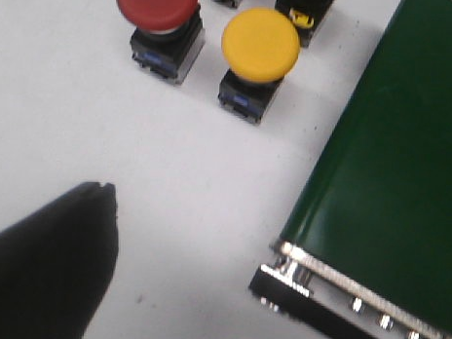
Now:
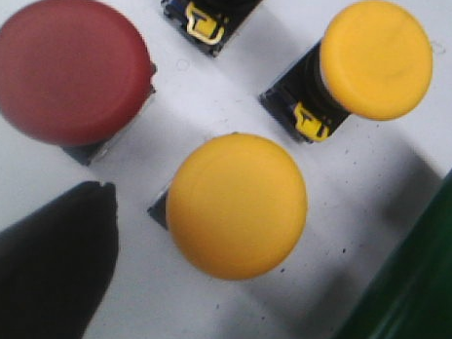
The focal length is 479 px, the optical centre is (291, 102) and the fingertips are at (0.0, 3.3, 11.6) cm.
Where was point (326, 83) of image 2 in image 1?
out of view
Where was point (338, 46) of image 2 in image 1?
out of view
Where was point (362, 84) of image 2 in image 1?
out of view
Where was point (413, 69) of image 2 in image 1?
out of view
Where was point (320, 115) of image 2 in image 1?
[306, 11]
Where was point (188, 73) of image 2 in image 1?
[223, 21]
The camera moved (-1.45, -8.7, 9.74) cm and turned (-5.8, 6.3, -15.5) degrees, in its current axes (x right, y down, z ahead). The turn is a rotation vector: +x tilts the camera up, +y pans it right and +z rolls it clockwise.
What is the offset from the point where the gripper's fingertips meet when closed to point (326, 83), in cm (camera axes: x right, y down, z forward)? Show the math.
In image 1: out of view, so can't triangulate
Estimated depth ≈ 14.9 cm
Right of the camera = (x - centre x) × depth / focal length = (326 - 291) × 14.9 / 479 = 1.1 cm
Down from the camera = (y - centre y) × depth / focal length = (83 - 102) × 14.9 / 479 = -0.6 cm
Offset = (right, down, depth) - fingertips = (1.1, -0.6, 14.9) - (0.0, 3.3, 11.6) = (1.1, -3.9, 3.3) cm
Is that point where the fingertips would close? no
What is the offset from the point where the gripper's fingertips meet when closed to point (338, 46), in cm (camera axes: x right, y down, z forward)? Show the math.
In image 1: out of view, so can't triangulate
Estimated depth ≈ 14.7 cm
Right of the camera = (x - centre x) × depth / focal length = (338 - 291) × 14.7 / 479 = 1.4 cm
Down from the camera = (y - centre y) × depth / focal length = (46 - 102) × 14.7 / 479 = -1.7 cm
Offset = (right, down, depth) - fingertips = (1.4, -1.7, 14.7) - (0.0, 3.3, 11.6) = (1.4, -5.0, 3.1) cm
Is that point where the fingertips would close? no
